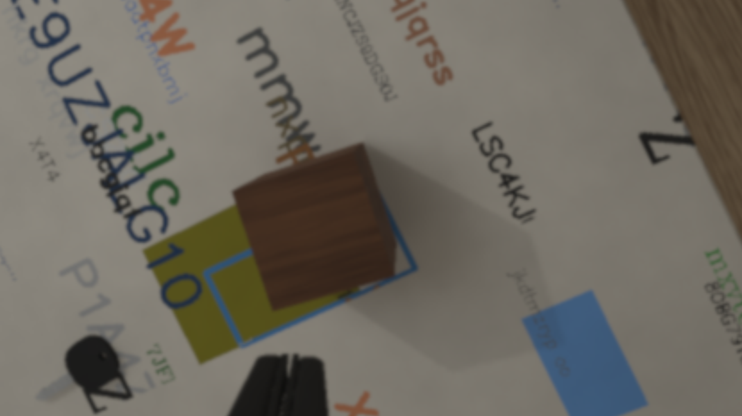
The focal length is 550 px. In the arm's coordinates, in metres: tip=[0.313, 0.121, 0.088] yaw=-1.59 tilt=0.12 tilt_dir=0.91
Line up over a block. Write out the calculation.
Block: pixel (317, 227)
Where the gripper would land: (344, 241)
Gap right in the image ≈ -0.010 m
Gap up in the image ≈ 0.005 m
Image right, in the arm's axes = (cos(yaw), sin(yaw)) = (cos(-1.59), sin(-1.59)) = (-0.019, -1.000)
Image up, in the arm's axes = (-sin(yaw), cos(yaw)) = (1.000, -0.019)
Move = gap right * image right + gap up * image up = -0.010 * (-0.019, -1.000) + 0.005 * (1.000, -0.019) = (0.005, 0.010) m
Goal = tip + move = (0.313, 0.121) + (0.005, 0.010) = (0.318, 0.131) m
Length of the move = sqrt(0.005^2 + 0.010^2) = 0.011 m
Lined up before moving (within 0.02 m)? 0.011 < 0.02, so yes
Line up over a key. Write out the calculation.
Key: pixel (86, 366)
Where the gripper would land: (344, 241)
Gap right in the image ≈ -0.131 m
Gap up in the image ≈ -0.084 m
Image right, in the arm's axes = (cos(yaw), sin(yaw)) = (cos(-1.59), sin(-1.59)) = (-0.019, -1.000)
Image up, in the arm's axes = (-sin(yaw), cos(yaw)) = (1.000, -0.019)
Move = gap right * image right + gap up * image up = -0.131 * (-0.019, -1.000) + (-0.084) * (1.000, -0.019) = (-0.082, 0.133) m
Goal = tip + move = (0.313, 0.121) + (-0.082, 0.133) = (0.231, 0.254) m
Length of the move = sqrt((-0.082)^2 + 0.133^2) = 0.156 m
Lined up before moving (within 0.02 m)? 0.156 >= 0.02, so no
